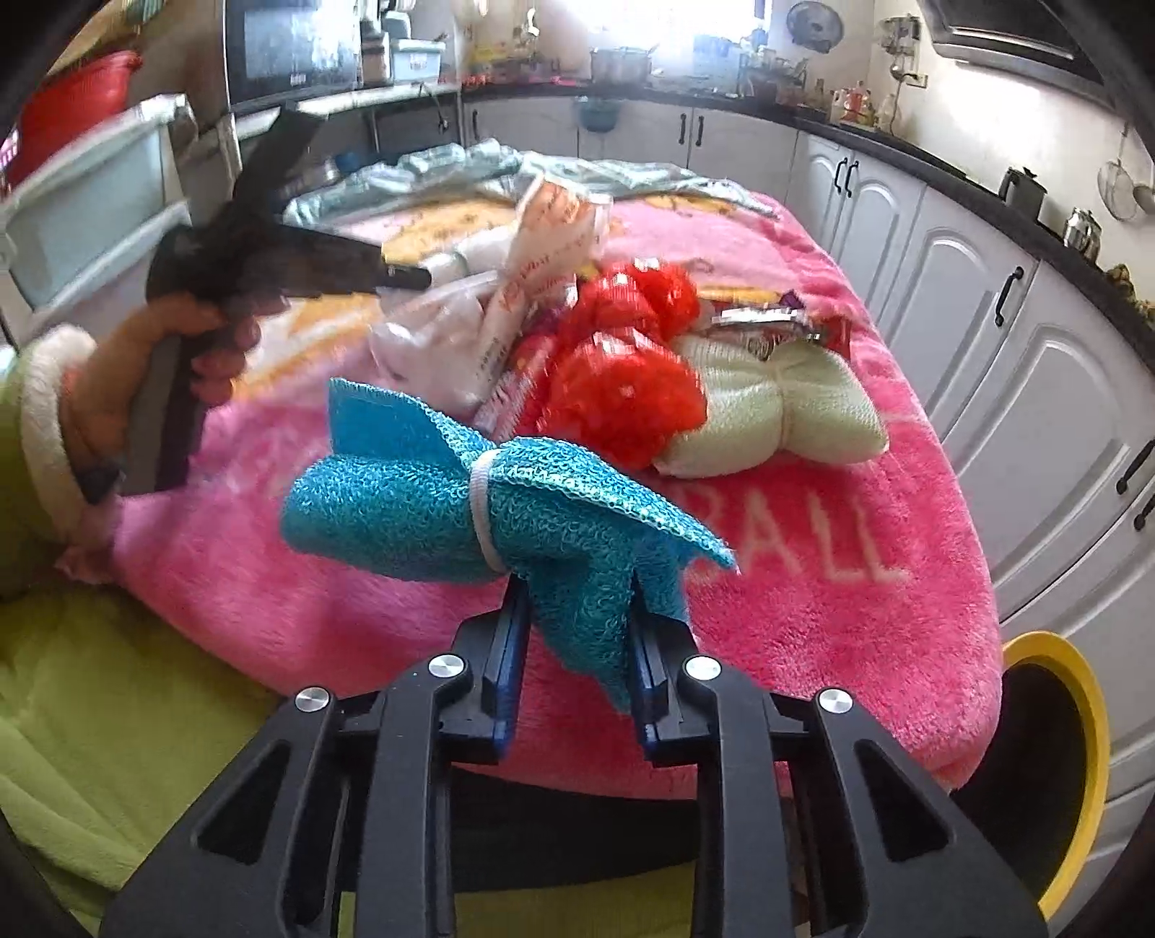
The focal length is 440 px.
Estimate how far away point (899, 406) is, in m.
0.237
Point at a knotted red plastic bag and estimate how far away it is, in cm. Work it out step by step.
Location: (623, 392)
Edge pixels: (556, 367), (696, 429)
Apparent size = sqrt((696 - 556)^2 + (429 - 367)^2) = 153 px
Physical size: about 5.6 cm
Distance from the camera = focal length * physical size / apparent size = 440 * 5.6 / 153 = 16.1 cm
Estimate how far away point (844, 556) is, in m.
0.170
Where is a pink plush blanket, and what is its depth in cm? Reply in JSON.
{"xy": [860, 587], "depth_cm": 16.0}
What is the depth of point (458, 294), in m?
0.211
